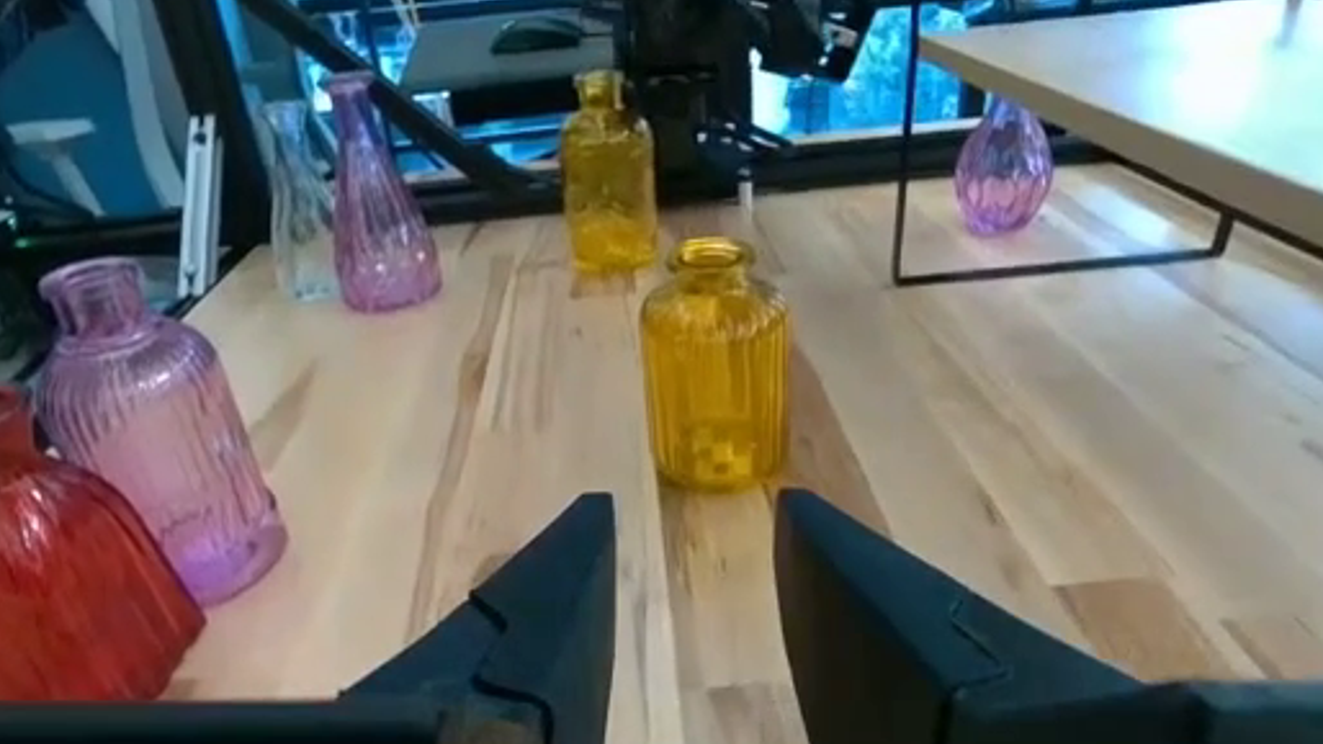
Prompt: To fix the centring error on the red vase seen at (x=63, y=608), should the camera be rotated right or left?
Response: left

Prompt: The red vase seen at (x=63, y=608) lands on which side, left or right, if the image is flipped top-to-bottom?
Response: left

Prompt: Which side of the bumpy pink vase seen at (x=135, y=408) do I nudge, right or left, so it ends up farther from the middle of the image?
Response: right

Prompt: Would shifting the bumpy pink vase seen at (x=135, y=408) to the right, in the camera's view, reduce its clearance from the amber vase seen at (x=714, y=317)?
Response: yes

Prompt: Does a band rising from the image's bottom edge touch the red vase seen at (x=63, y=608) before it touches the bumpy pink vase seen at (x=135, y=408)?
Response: yes

